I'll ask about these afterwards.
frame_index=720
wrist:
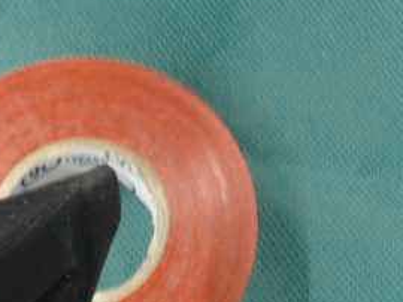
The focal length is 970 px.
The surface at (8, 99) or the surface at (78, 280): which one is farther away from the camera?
The surface at (8, 99)
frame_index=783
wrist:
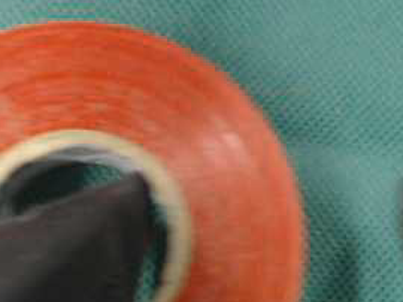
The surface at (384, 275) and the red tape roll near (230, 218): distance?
4.6cm
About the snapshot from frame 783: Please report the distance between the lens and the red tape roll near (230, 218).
14.8cm
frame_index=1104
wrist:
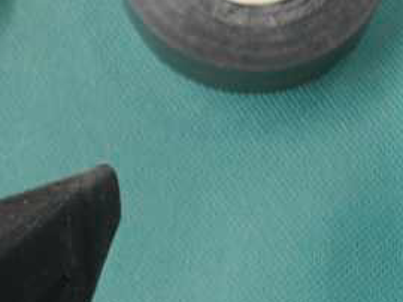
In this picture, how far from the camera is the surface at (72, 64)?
25.1cm
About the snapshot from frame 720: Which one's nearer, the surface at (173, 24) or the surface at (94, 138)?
The surface at (94, 138)
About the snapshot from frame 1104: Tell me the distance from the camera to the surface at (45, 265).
12.5cm
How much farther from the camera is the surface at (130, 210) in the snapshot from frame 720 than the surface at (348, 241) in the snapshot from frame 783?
3.1cm
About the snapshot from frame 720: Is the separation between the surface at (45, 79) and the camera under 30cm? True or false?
True
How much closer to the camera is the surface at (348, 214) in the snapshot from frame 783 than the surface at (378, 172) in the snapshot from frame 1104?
6.1cm
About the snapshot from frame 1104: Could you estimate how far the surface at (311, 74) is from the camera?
24.2cm
